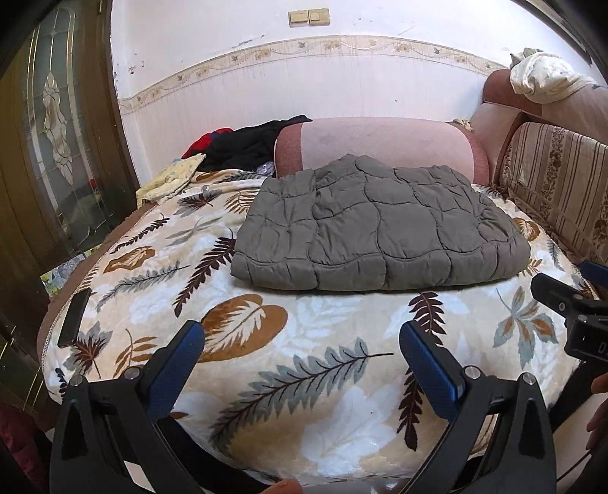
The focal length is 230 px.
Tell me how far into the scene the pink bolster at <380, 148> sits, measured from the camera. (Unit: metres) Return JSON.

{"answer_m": 0.678}

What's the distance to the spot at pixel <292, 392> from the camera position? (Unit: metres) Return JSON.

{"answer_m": 0.231}

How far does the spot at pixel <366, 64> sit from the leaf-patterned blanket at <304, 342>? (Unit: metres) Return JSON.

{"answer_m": 1.047}

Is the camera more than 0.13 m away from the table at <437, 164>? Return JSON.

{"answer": null}

